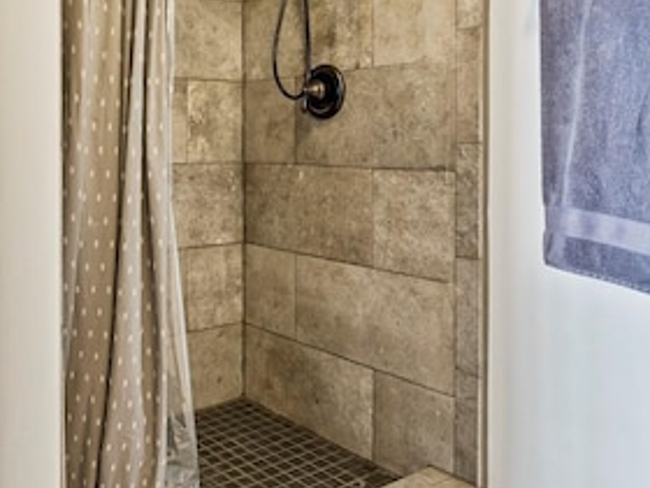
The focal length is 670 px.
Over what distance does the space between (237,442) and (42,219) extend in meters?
1.49

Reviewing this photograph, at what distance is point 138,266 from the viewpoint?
141cm

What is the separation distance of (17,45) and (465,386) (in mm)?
1470

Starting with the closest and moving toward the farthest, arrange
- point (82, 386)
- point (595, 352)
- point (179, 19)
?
1. point (82, 386)
2. point (595, 352)
3. point (179, 19)

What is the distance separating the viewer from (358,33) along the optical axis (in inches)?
81.8

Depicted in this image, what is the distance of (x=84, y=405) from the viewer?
56.6 inches

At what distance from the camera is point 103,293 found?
4.65 ft

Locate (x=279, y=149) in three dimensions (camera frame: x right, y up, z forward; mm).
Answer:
(-172, 344, 2393)

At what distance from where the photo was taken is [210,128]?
2.42m

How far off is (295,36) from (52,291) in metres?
1.53

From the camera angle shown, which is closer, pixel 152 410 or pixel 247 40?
pixel 152 410

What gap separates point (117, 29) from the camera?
4.31ft

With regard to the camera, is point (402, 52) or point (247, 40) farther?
point (247, 40)

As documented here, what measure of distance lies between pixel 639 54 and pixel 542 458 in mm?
967

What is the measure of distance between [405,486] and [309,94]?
117 centimetres

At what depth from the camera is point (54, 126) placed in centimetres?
99

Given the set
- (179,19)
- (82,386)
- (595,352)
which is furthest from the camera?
(179,19)

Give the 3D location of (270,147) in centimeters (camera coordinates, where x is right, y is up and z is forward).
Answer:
(-21, 36, 243)

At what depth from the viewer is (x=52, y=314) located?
3.39 ft

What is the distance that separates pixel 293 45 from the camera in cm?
229

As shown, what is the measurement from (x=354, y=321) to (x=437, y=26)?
0.93 metres

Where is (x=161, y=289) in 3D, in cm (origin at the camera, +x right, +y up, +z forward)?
(-37, -10, 148)

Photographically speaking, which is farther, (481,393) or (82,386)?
(481,393)
